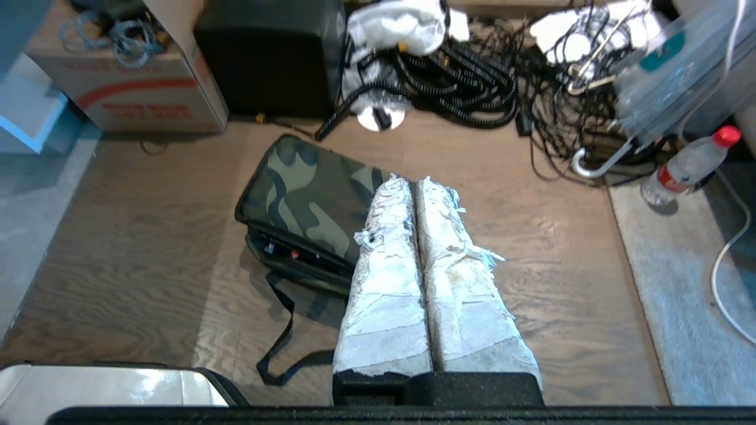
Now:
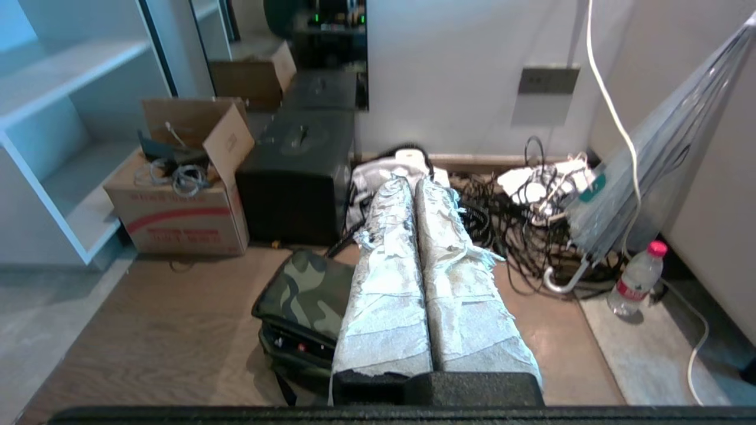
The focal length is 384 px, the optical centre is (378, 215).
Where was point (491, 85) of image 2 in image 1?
out of view
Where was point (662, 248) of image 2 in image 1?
[734, 135]
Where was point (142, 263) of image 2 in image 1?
[108, 144]
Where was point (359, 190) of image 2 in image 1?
[356, 45]
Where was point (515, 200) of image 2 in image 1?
[550, 59]
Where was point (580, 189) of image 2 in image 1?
[636, 44]
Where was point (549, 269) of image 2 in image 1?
[581, 151]
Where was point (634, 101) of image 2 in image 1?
out of view
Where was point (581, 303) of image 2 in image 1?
[610, 191]
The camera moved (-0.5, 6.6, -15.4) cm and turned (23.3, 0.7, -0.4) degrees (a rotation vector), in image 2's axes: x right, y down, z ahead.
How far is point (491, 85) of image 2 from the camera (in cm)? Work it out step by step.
Match in image 1: out of view, so can't triangulate
Depth by eye ≈ 120.7 cm
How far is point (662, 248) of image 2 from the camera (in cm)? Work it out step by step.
Match in image 1: (734, 135)
Lens distortion: small
With the camera's turn undone = (734, 135) rotated by (-23.3, -0.7, 0.4) degrees = (726, 296)
Disparity in x = 726 - 662 = 64 px
Pixels from centre = 726 - 378 = 348 px
Depth = (focal length * move right - pixels from centre * move ahead) / disparity = (384 * (-0.5) - 348 * (-15.4)) / 64 = (-192 - (-5359.2)) / 64 = 5167.2 / 64 = 80.7 cm
